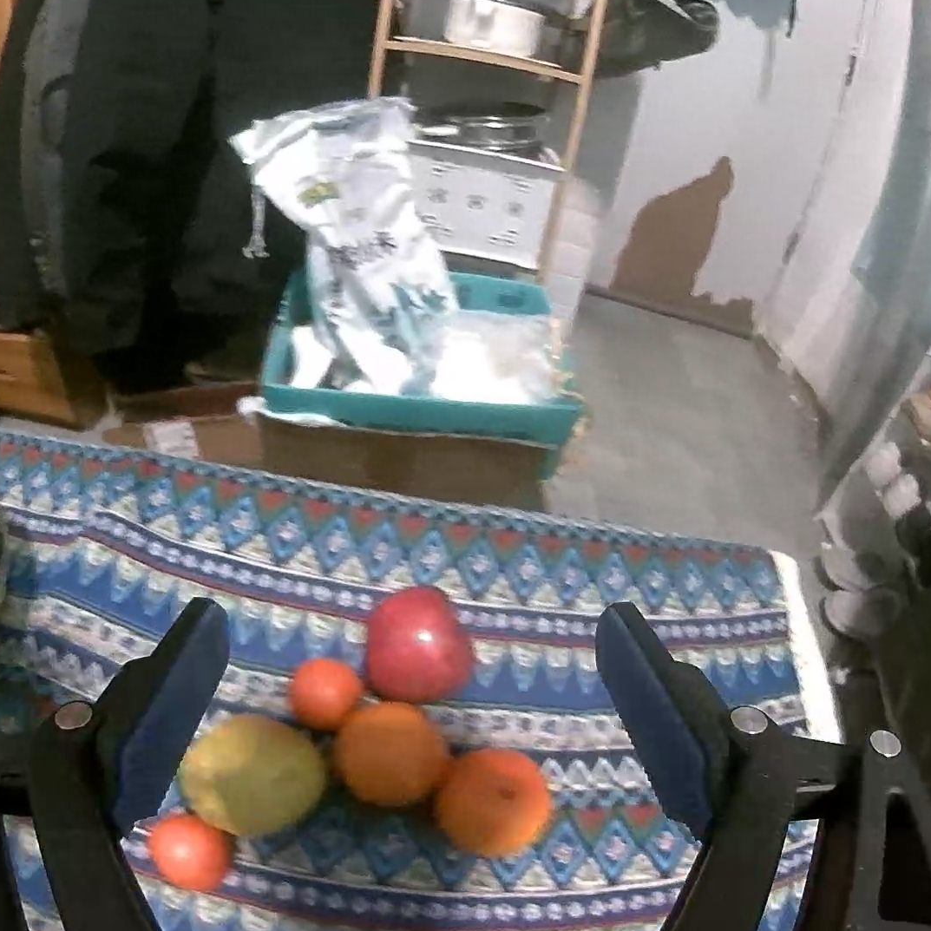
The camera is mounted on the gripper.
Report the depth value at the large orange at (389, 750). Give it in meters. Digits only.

0.257

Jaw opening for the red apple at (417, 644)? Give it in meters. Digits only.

0.058

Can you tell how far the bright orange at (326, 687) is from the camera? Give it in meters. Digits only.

0.285

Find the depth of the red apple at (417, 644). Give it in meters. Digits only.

0.286

